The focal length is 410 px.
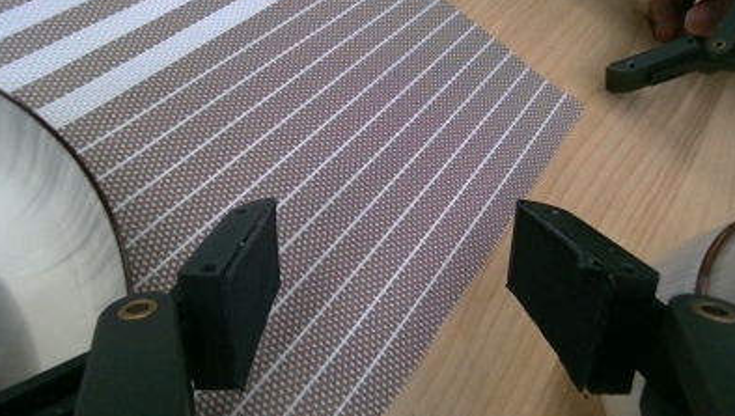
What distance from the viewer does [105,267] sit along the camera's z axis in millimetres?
107

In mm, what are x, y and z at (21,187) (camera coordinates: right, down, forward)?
(-104, -6, 118)

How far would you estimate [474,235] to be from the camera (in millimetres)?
173

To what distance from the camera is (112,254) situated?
105 mm

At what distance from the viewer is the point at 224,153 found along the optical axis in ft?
0.51

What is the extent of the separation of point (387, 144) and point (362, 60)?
0.155 ft

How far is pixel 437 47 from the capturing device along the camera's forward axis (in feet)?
0.69

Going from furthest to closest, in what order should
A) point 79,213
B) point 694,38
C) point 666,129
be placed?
1. point 666,129
2. point 694,38
3. point 79,213

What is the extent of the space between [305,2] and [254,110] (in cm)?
7.1

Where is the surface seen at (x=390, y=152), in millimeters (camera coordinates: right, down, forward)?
(10, -25, 177)

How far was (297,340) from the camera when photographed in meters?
0.14

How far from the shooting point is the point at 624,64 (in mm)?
219

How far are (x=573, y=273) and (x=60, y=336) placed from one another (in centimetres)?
13.1

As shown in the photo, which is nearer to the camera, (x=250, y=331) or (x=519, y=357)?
(x=250, y=331)

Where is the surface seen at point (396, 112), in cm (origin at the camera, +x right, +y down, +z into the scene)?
(1.3, -4.4, 18.7)

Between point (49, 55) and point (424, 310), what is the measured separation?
0.17 meters

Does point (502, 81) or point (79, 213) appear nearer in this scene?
point (79, 213)

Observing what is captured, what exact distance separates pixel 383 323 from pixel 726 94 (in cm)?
28.7

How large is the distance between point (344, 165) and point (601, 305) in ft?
0.38

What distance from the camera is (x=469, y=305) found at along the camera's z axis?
0.16 metres

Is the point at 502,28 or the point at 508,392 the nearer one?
the point at 508,392

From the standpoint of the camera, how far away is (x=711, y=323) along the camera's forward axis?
0.06 meters

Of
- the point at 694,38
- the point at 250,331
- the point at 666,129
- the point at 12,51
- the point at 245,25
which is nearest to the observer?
the point at 250,331
